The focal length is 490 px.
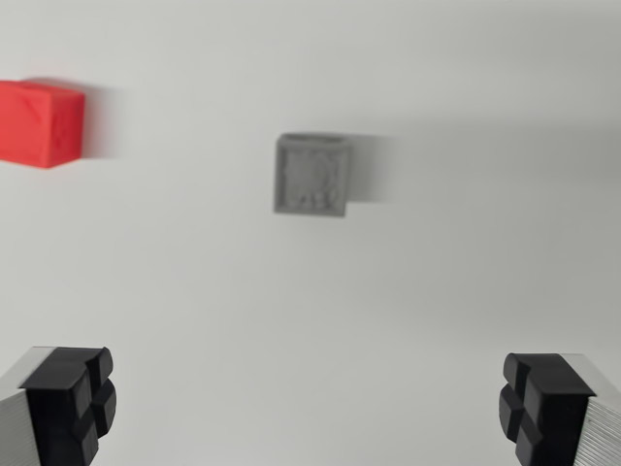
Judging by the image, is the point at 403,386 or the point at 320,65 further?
the point at 403,386

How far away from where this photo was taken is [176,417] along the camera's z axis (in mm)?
470

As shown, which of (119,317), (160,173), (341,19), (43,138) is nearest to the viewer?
(43,138)

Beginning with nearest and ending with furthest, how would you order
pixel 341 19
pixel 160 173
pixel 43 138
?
1. pixel 43 138
2. pixel 341 19
3. pixel 160 173

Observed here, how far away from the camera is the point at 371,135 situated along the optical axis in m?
0.40

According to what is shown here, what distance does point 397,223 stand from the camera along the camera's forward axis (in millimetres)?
418

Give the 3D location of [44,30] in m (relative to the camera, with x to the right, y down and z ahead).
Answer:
(-0.209, -0.156, 0.377)

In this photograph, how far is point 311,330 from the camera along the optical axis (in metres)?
0.45

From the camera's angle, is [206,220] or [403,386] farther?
[403,386]

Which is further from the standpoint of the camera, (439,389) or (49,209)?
(439,389)

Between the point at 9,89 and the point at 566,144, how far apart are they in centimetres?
41.9

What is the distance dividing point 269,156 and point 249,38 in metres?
0.09

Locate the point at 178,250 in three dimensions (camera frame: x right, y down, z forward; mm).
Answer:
(-121, 14, 425)

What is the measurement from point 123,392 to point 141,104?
0.26 metres

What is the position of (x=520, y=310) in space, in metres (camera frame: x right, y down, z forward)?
(0.180, 0.067, 0.439)

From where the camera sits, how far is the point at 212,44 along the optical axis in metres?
0.38

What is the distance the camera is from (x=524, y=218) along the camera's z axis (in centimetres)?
41.7

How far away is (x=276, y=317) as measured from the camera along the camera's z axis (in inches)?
17.39

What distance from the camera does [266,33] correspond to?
1.239 ft

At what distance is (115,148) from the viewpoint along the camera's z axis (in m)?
0.40

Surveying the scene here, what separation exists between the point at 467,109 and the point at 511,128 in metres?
0.04

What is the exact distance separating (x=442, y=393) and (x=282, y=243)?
208 millimetres

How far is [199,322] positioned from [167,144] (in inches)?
6.29
